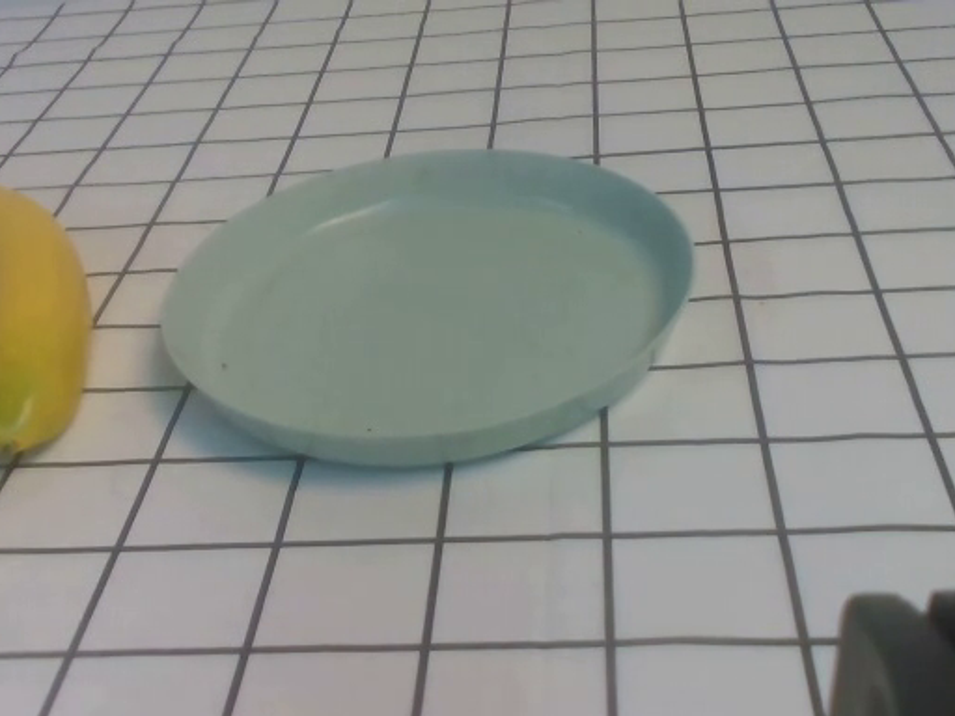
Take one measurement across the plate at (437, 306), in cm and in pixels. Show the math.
Actual span ≈ 18.4 cm
Opposite edges: (166, 344), (691, 274)
Span in pixels = √((691 − 166)² + (344 − 274)²) = 530 px
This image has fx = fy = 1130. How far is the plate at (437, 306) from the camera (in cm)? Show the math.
Distance from the camera = focal length × actual span / span in pixels = 1130 × 18.4 / 530 = 39.2 cm
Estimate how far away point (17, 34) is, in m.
0.70
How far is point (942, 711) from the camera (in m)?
0.09
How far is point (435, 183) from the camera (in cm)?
47.3
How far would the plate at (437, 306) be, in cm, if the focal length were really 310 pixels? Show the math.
Distance from the camera = focal length × actual span / span in pixels = 310 × 18.4 / 530 = 10.8 cm
